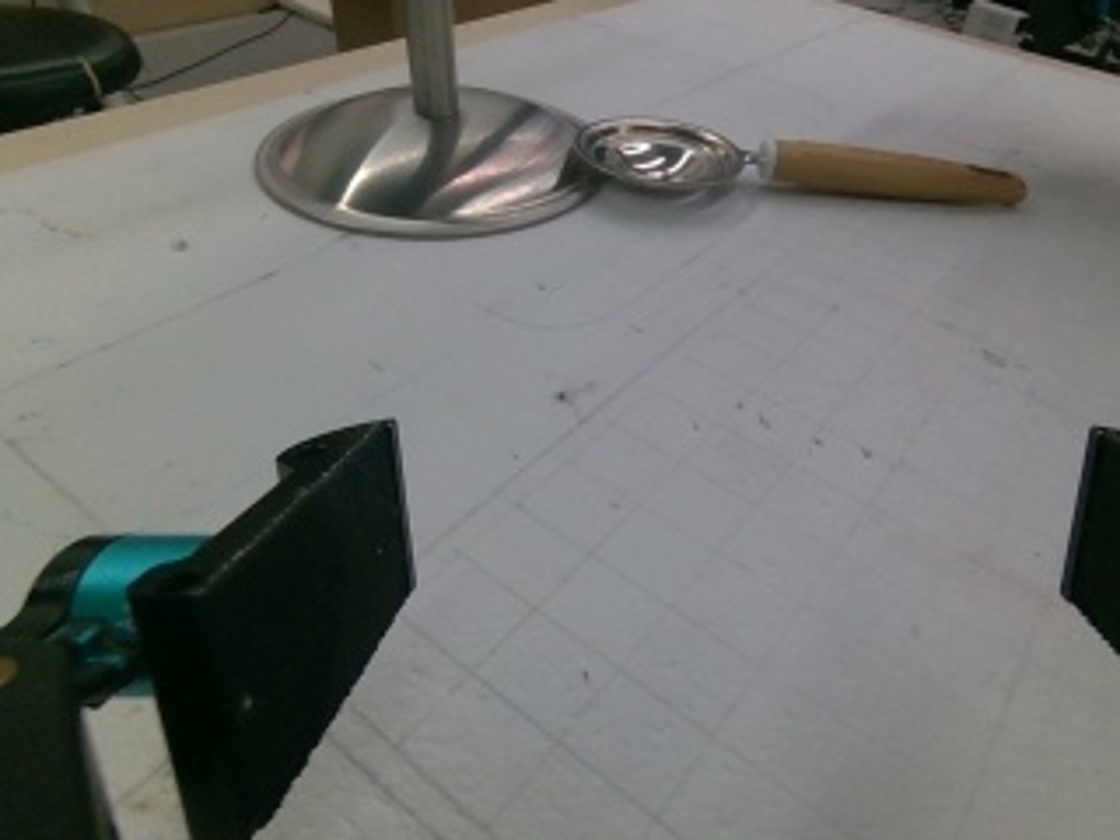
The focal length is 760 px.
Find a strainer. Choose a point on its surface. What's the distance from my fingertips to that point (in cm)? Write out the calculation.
Where the fingertips would meet: pixel (730, 463), depth ~ 11.2 cm
Strainer: pixel (796, 166), depth ~ 32.9 cm
Forward = object depth - fingertip depth = 32.9 - 11.2 = 21.7 cm
Right of the fingertips ~ 4.9 cm
Down from the fingertips ~ -11.6 cm
Straight-line distance = sqrt(forward**2 + right**2 + down**2) = sqrt(21.7**2 + 4.9**2 + (-11.6)**2) = 25.1 cm
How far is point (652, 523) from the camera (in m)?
0.188
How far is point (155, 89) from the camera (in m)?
1.864
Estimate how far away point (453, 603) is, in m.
0.164
